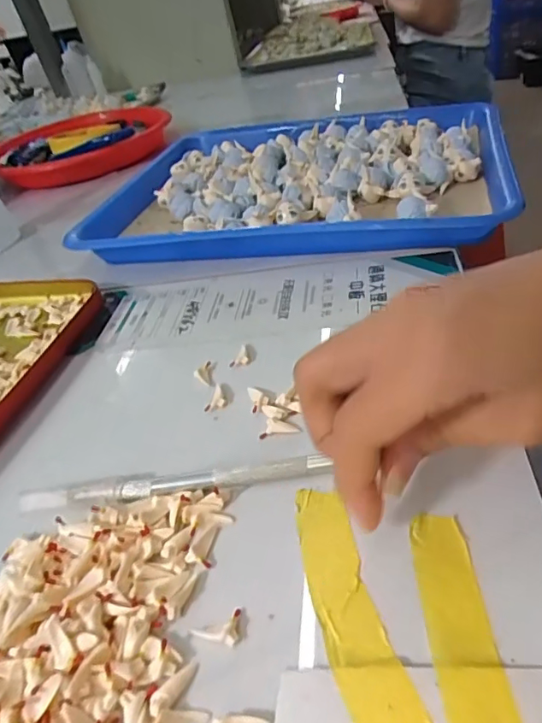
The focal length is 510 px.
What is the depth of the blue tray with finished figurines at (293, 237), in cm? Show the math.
Edge pixels: (65, 234), (523, 205)
Physical span ≈ 40.0 cm
Span in pixels = sqrt((523 - 65)^2 + (234 - 205)^2) = 459 px
Distance = focal length * physical span / span in pixels = 510 * 40.0 / 459 = 44.4 cm
